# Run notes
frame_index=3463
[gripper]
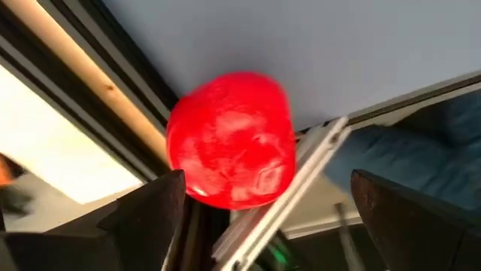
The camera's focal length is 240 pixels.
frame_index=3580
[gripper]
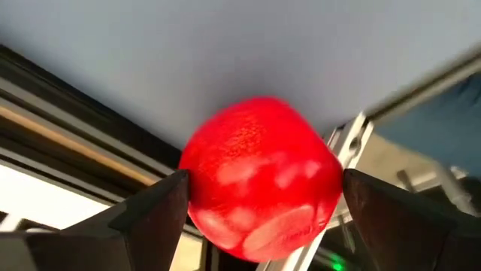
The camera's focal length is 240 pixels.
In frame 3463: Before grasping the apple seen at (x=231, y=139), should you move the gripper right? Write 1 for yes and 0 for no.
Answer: 0
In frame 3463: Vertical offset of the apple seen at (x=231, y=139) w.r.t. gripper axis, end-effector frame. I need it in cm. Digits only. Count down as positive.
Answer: -1.3
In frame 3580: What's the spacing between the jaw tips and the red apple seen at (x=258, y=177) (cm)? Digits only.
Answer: 1.7
